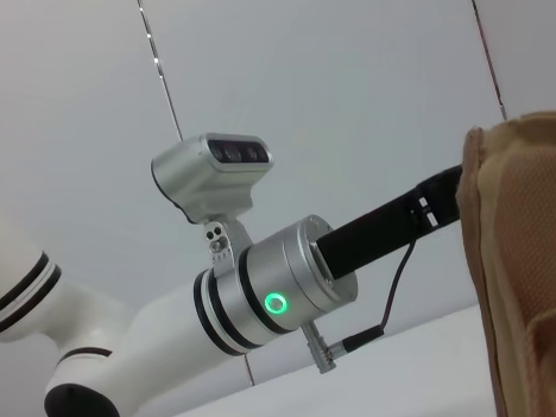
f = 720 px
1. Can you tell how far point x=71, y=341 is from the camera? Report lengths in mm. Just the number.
505
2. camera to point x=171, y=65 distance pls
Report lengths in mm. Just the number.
815
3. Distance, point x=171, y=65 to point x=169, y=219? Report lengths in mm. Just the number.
174
